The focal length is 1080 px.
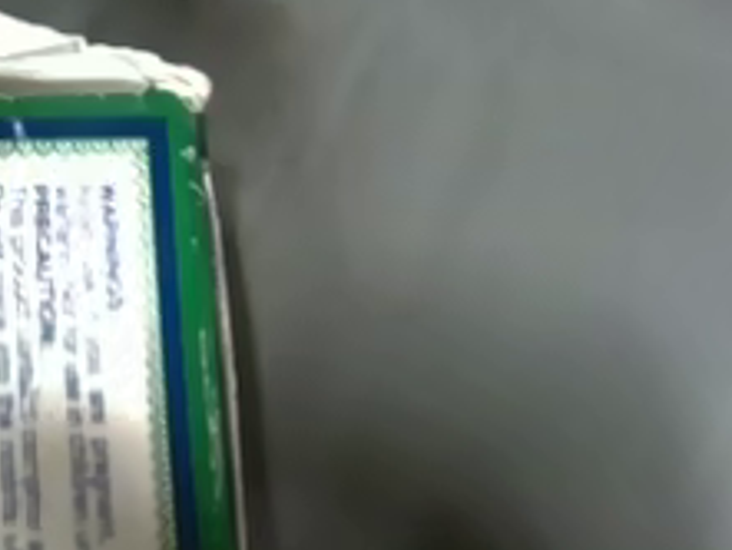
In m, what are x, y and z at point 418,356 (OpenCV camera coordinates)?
(0.005, 0.008, 0.112)

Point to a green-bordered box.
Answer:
(48, 505)

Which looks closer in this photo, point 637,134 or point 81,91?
point 81,91

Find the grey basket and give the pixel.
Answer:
(693, 177)

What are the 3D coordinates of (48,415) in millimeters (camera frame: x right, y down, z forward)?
(-24, 10, 77)

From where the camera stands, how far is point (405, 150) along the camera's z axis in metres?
0.113

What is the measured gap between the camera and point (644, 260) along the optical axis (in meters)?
0.117

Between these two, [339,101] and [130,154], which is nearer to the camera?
[130,154]

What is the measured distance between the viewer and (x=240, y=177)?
0.109m

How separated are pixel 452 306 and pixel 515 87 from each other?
0.93 inches

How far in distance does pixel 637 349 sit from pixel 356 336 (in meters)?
0.029

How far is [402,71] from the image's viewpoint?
113 mm

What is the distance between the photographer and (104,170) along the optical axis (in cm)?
8.1

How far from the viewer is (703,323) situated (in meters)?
0.118

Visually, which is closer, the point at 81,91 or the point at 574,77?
the point at 81,91

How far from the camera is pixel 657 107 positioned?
0.119m

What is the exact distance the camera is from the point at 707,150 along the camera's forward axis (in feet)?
0.392
